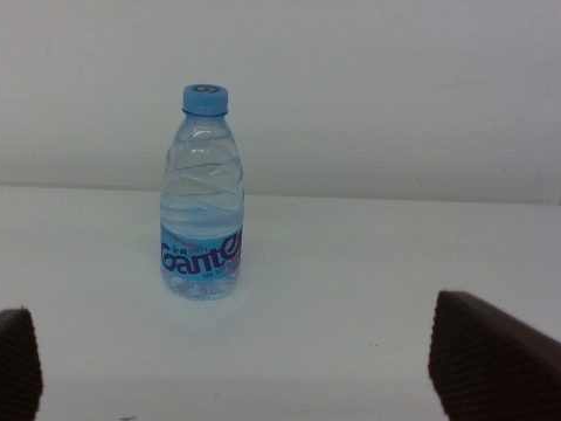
Q: width of the bottle? Tell me briefly.
A: Maybe 6.2 cm.
Q: How big is the bottle along its longest side? Tell me briefly.
A: Approximately 16.8 cm.
